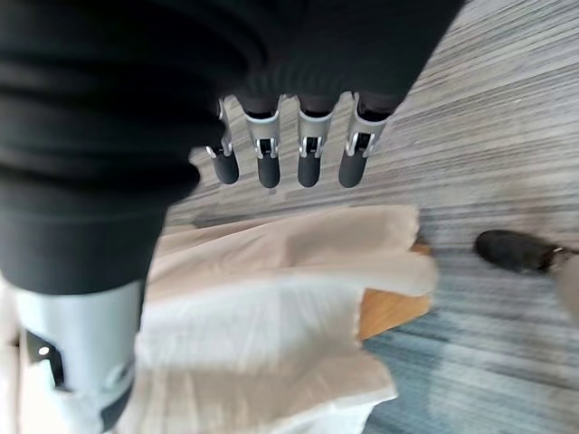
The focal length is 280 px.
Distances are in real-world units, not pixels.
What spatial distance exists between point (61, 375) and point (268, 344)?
19.9 cm

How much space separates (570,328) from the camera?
0.39 meters

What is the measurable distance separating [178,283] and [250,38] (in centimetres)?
19.0

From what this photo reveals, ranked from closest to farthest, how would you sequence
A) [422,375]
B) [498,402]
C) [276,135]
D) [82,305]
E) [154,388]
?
[82,305]
[276,135]
[154,388]
[498,402]
[422,375]

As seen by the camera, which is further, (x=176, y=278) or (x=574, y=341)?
(x=574, y=341)

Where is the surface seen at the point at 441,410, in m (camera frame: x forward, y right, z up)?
(0.483, 0.281, -0.305)

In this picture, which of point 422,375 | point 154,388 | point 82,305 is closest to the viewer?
point 82,305

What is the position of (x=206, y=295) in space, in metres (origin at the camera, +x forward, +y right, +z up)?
(0.219, -0.053, -0.049)

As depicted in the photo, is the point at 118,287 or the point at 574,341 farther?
the point at 574,341

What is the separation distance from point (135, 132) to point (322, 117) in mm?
108

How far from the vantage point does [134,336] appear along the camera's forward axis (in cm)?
8.0

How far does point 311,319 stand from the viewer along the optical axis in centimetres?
28.4

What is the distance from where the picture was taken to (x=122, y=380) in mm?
83

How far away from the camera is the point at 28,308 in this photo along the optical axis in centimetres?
6.2

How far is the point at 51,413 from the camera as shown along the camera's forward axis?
2.81 inches

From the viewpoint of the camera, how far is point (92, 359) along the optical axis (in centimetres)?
7.1

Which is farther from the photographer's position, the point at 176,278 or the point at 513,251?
the point at 513,251

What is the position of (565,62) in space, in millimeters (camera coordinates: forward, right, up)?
(400, 418, 242)

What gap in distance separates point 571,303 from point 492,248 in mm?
113

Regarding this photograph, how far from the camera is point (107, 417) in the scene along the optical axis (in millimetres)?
85

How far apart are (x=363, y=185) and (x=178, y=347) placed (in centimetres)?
48.8

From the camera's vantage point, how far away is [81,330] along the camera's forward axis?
6.6cm

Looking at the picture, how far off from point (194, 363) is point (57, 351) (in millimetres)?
169
